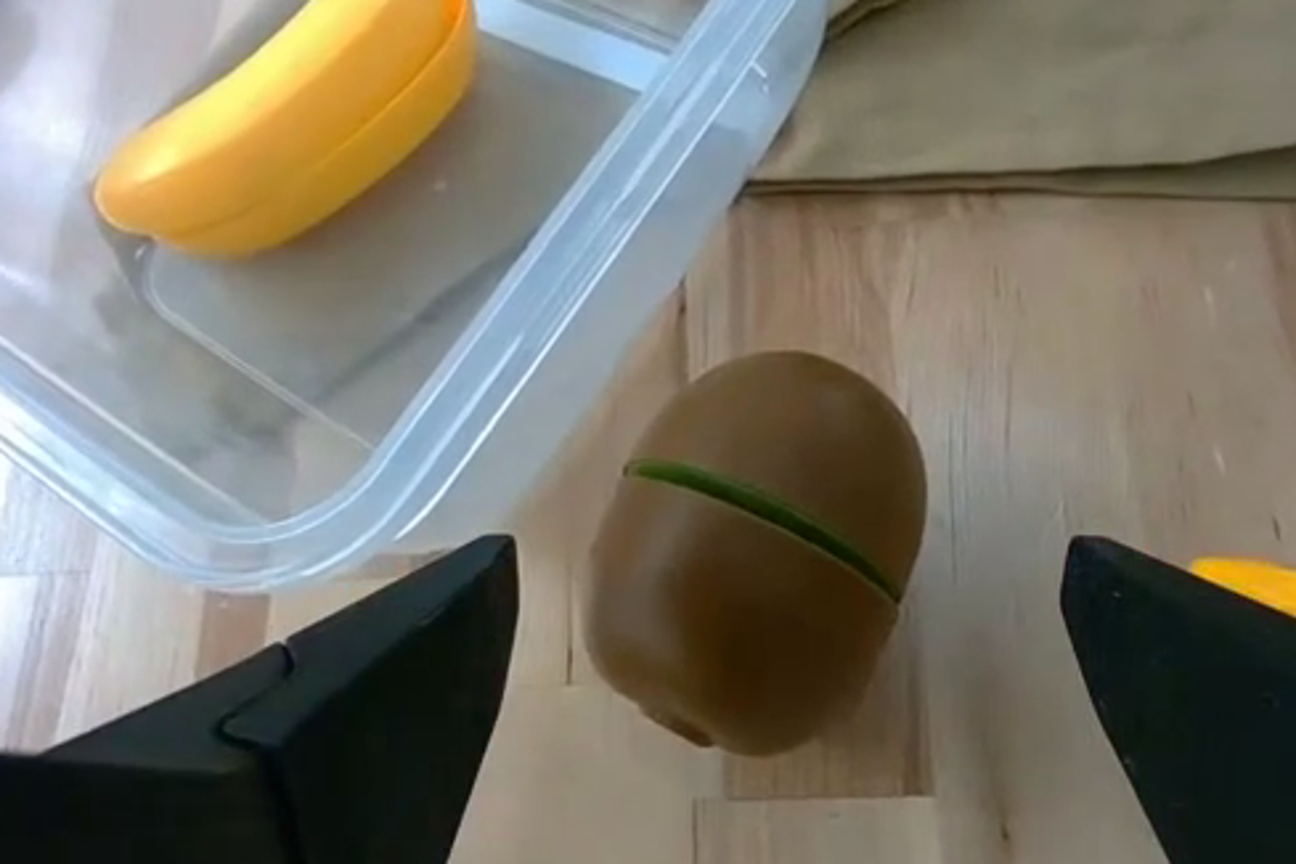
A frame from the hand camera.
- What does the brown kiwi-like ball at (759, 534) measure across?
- 4.9 centimeters
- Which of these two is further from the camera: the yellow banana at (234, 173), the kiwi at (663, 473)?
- the yellow banana
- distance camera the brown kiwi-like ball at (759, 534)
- 12.7 centimeters
